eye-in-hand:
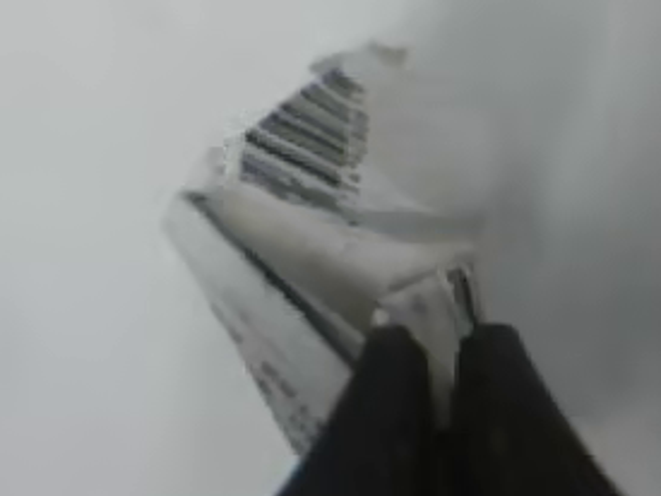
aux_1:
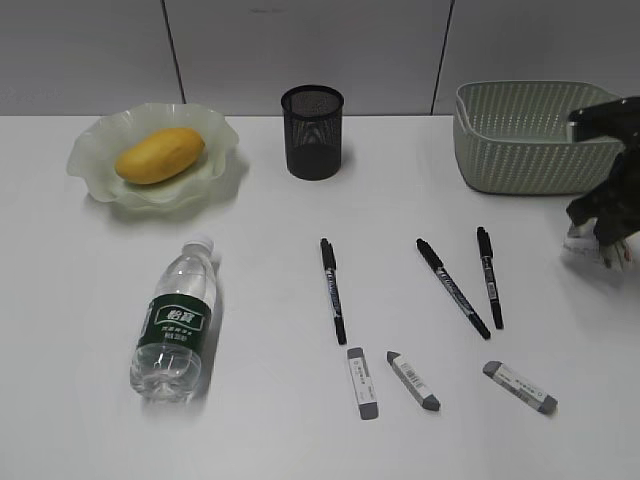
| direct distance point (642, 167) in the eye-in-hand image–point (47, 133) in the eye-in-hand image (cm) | 8.1 |
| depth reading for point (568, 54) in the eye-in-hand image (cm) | 15.7 |
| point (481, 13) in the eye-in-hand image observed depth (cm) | 15.5 |
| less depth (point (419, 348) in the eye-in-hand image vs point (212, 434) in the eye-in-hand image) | point (419, 348) in the eye-in-hand image |
